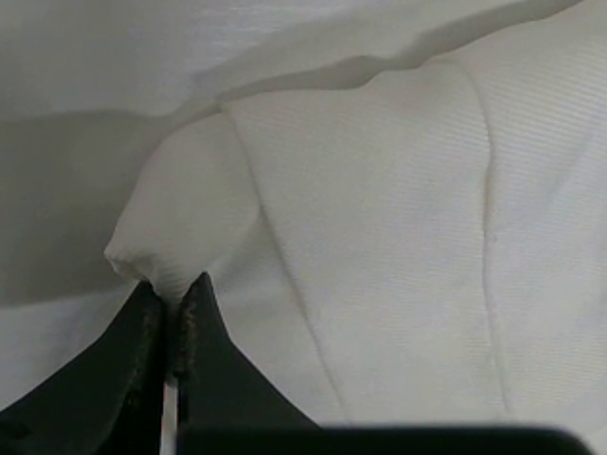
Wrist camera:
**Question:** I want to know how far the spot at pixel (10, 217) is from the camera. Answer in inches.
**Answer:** Roughly 5.1 in.

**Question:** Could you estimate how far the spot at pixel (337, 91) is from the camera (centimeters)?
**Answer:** Roughly 14.8 cm.

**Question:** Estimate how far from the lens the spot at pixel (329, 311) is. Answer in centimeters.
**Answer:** Roughly 17.4 cm.

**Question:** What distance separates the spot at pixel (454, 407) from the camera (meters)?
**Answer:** Roughly 0.217 m.

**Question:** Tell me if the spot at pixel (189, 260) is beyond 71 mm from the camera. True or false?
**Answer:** True.

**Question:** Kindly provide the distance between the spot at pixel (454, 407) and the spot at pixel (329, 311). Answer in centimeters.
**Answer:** Roughly 6.3 cm.

